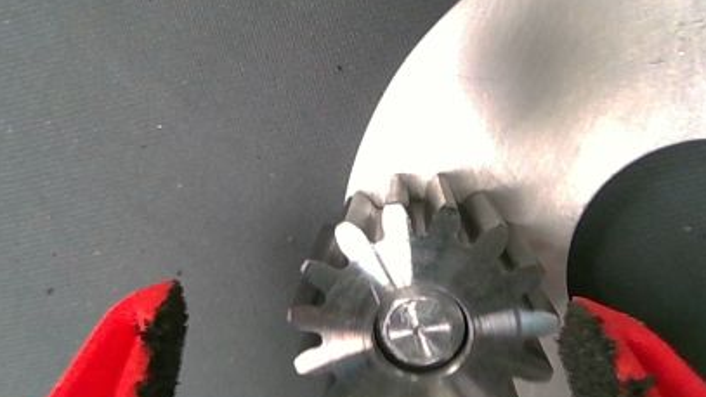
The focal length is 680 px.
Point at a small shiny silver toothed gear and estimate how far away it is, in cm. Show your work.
Pixel: (425, 309)
Edge pixels: (324, 243), (512, 377)
Apparent span = √((512 - 324)² + (377 - 243)²) = 231 px
Physical span ≈ 3.7 cm
Distance from the camera = focal length · physical span / apparent span = 680 · 3.7 / 231 = 10.9 cm
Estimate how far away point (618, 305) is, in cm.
13.0
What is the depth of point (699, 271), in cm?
12.8
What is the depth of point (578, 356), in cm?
9.7
